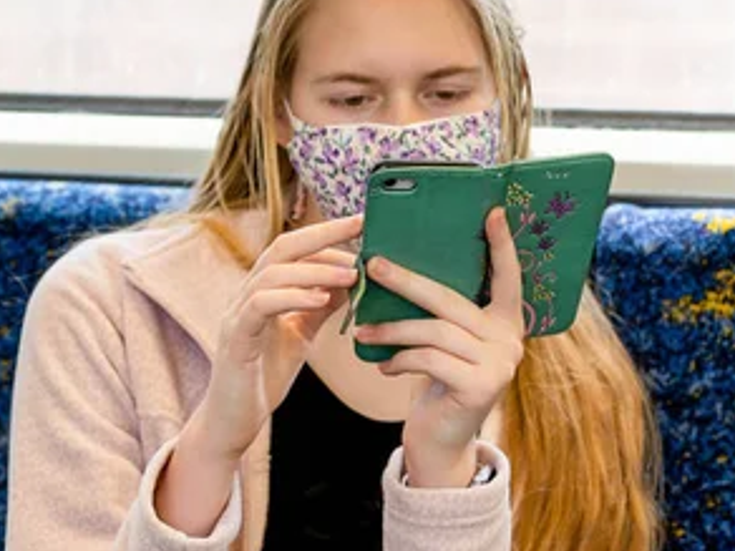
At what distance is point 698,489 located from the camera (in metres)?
1.71

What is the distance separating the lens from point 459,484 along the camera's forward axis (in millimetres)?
1378

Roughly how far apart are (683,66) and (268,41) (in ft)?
1.73

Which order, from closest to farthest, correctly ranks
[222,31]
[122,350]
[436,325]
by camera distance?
[436,325], [122,350], [222,31]

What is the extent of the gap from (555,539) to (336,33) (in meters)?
0.47

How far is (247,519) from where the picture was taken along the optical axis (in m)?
1.52

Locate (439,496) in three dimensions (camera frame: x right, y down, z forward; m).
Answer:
(0.05, 0.16, 1.36)

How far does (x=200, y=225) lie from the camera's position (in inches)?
63.1

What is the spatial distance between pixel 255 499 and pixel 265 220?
0.79 ft

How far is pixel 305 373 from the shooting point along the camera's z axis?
1593 mm

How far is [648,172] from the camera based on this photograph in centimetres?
181

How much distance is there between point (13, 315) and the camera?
183 cm

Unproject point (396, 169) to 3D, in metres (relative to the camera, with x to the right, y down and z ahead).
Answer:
(0.02, -0.07, 1.21)

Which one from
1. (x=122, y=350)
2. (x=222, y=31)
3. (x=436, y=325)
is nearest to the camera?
(x=436, y=325)

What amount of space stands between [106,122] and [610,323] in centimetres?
57

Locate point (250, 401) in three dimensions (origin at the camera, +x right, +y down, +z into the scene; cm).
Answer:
(-8, 9, 135)

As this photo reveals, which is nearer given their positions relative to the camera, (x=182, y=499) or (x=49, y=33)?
(x=182, y=499)

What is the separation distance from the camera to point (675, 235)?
1721 millimetres

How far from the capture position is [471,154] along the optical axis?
1443 mm

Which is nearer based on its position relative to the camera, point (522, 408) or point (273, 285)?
point (273, 285)

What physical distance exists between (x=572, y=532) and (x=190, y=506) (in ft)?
1.23

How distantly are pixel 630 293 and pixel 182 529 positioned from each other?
54 cm

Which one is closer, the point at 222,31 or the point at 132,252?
the point at 132,252
